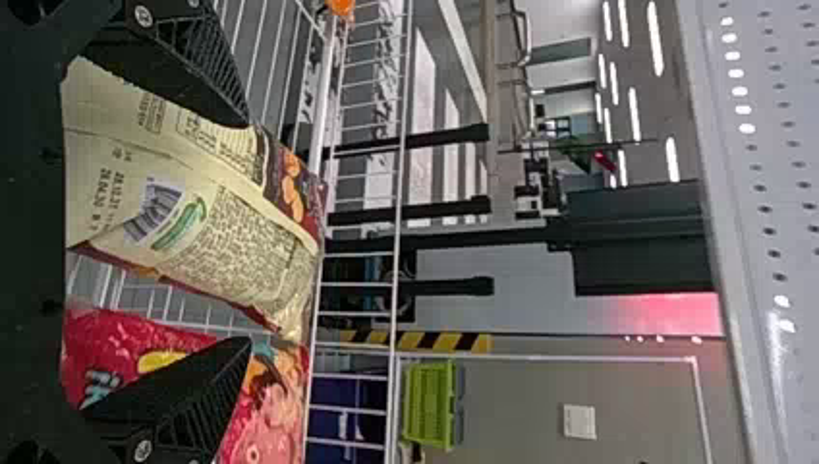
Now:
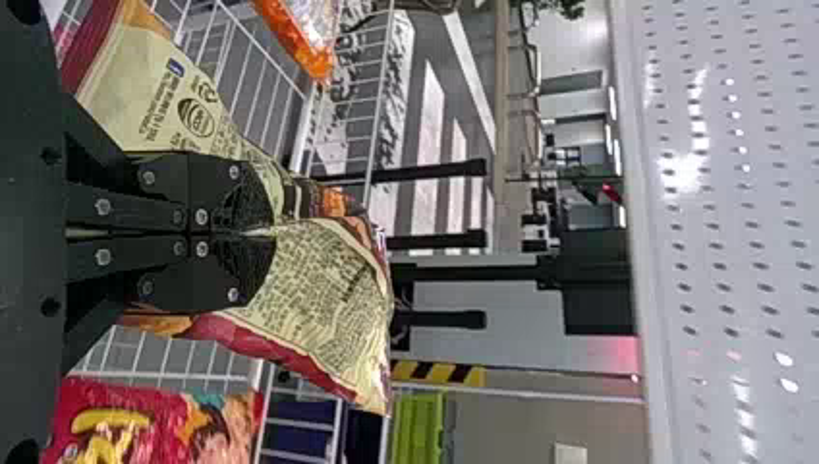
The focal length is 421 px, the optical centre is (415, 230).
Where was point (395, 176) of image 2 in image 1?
[391, 146]
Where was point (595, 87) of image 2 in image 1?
[584, 56]
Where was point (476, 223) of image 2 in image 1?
[471, 192]
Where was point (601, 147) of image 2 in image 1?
[591, 117]
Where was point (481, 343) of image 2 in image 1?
[489, 310]
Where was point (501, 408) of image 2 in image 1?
[508, 373]
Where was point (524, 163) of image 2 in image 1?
[515, 134]
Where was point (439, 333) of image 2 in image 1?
[445, 302]
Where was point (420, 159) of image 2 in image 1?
[414, 129]
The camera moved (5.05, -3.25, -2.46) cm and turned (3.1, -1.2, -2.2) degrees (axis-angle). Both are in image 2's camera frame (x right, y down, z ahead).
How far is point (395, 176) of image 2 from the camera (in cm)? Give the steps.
In image 1: (391, 146)
Lens distortion: small
Without the rotation = (391, 146) rotated by (-3.1, 1.2, 2.2) degrees = (403, 169)
Disparity in x = 403 - 395 = 8 px, too small to triangulate
Depth by eye: about 182.7 cm
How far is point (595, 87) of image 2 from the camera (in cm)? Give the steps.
In image 1: (584, 56)
Lens distortion: small
Without the rotation = (584, 56) rotated by (-3.1, 1.2, 2.2) degrees = (597, 87)
Disparity in x = 597 - 595 = 2 px, too small to triangulate
Depth by eye: about 819.0 cm
